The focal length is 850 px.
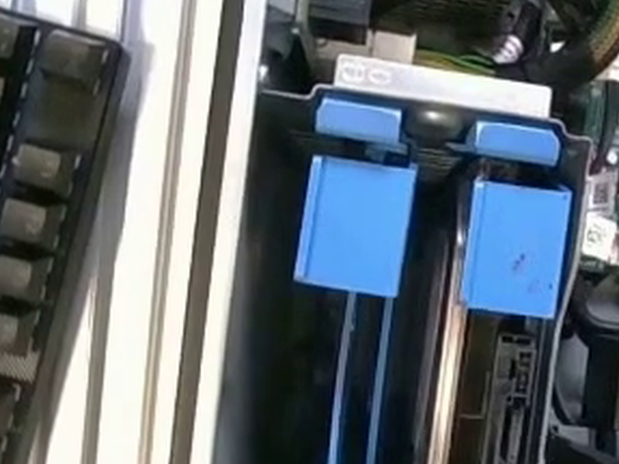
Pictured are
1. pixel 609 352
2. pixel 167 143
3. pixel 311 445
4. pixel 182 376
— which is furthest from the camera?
pixel 167 143

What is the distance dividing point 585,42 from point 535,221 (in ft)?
0.29

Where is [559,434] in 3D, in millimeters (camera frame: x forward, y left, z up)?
(230, -71, -57)

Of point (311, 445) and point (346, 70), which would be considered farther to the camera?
point (311, 445)

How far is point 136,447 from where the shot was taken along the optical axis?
33.6cm

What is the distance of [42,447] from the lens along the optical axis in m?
0.34

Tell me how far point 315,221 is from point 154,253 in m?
0.18

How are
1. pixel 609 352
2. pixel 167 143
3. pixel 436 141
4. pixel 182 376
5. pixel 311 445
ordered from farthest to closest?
1. pixel 167 143
2. pixel 609 352
3. pixel 311 445
4. pixel 436 141
5. pixel 182 376

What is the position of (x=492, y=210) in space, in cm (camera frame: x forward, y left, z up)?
(17.3, -3.8, 0.5)

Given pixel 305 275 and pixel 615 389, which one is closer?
pixel 305 275

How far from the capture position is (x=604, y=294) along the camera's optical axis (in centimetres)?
30.9

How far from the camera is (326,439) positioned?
21.2 centimetres

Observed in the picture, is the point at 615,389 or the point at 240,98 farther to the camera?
the point at 615,389

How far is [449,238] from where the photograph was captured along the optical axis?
0.618 feet

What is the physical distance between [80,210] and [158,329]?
53mm

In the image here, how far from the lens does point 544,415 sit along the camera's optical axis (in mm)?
179

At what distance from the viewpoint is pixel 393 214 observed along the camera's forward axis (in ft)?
0.57

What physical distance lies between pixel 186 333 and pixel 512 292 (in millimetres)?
65

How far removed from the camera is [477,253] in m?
0.17

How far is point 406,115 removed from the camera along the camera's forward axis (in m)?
0.18

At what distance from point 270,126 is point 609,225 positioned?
12.0 centimetres

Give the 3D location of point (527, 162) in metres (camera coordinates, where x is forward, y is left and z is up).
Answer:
(0.174, -0.045, 0.014)

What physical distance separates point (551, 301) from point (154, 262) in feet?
0.66
